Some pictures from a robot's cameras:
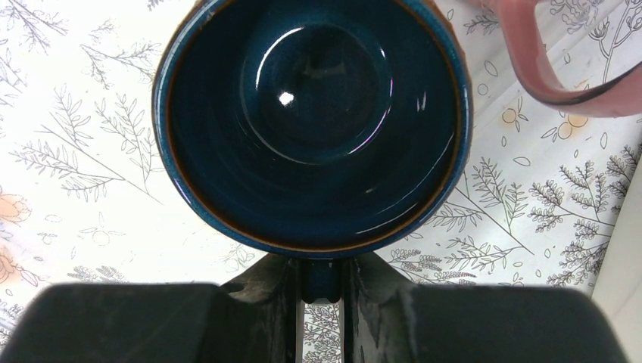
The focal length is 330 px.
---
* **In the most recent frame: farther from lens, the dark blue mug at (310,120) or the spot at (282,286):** dark blue mug at (310,120)
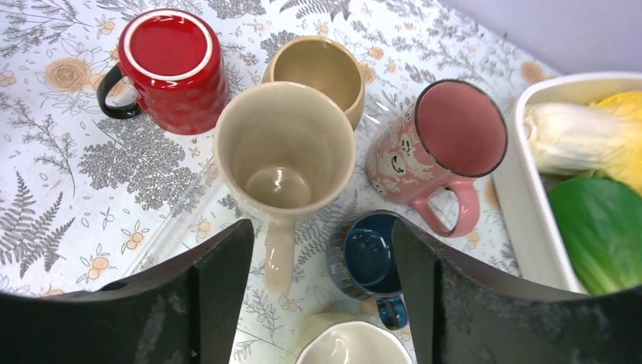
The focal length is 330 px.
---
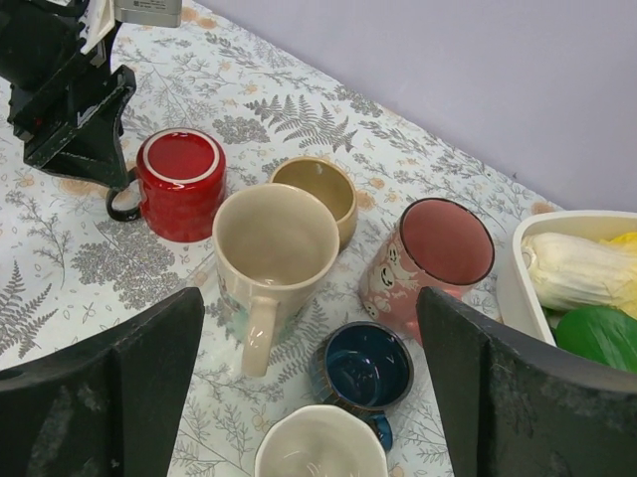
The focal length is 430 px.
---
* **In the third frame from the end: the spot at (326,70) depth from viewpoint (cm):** 12
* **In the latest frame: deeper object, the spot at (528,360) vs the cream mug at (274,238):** cream mug at (274,238)
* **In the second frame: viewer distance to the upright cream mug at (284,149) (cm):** 30
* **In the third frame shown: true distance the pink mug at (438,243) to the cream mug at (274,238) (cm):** 15
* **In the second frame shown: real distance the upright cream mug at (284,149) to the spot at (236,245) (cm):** 19
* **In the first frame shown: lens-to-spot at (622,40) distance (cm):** 18
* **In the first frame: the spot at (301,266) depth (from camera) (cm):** 11
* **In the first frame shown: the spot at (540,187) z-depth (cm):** 20
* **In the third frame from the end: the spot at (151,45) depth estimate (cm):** 16
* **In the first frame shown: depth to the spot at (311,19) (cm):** 11
